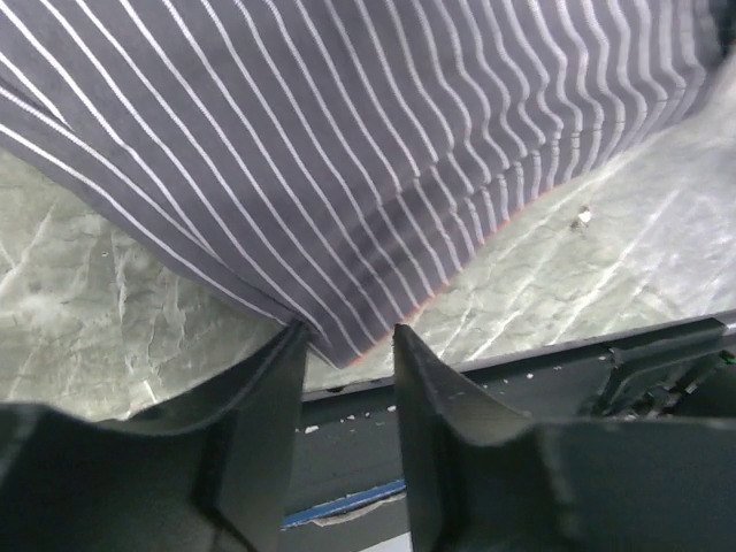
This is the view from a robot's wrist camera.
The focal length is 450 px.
> Where does the fabric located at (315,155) sit laterally compared with the fingertips? In centimeters, please.
Left by 0.8 cm.
> If we only count the gripper's forward direction, how far is the fabric from the fingertips? In centimeters, please.
2.0 cm.
